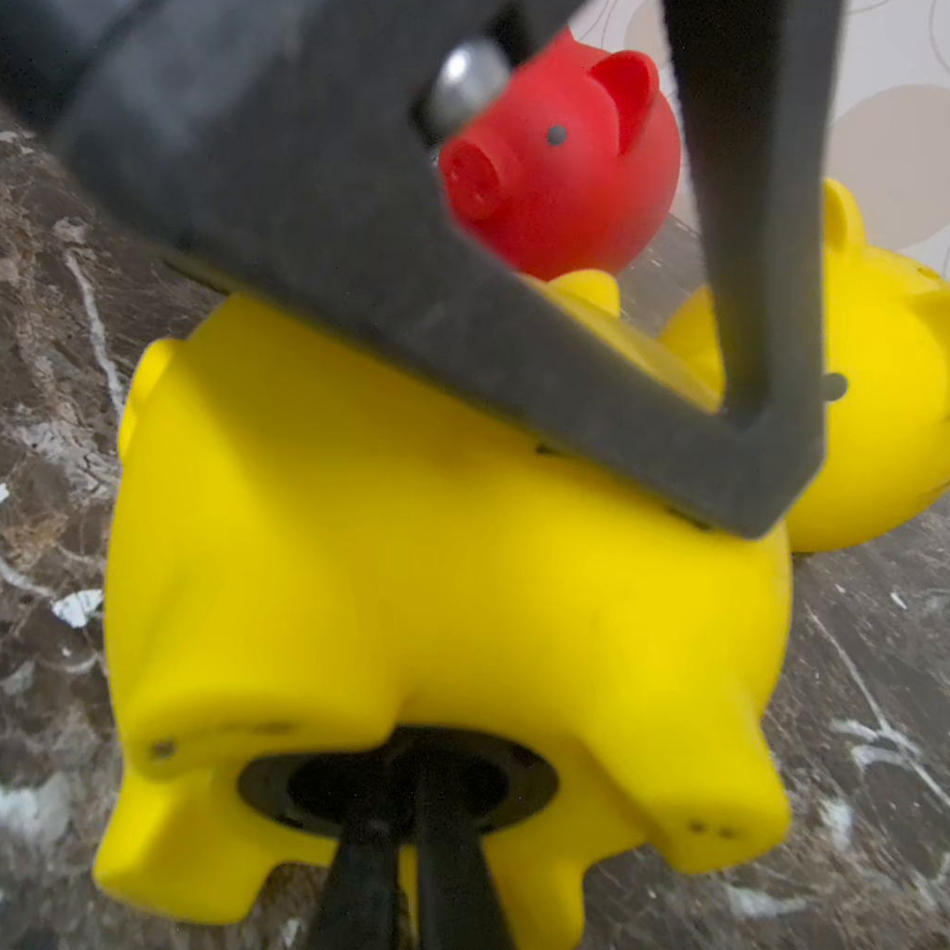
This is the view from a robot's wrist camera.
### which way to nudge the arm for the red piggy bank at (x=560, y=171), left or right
right

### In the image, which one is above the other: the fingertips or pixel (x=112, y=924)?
the fingertips

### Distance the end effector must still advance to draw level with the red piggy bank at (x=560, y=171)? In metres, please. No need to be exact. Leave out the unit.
0.21

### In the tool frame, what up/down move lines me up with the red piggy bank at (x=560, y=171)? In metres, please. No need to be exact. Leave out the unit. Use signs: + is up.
0.07

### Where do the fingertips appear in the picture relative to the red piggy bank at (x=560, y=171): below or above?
below

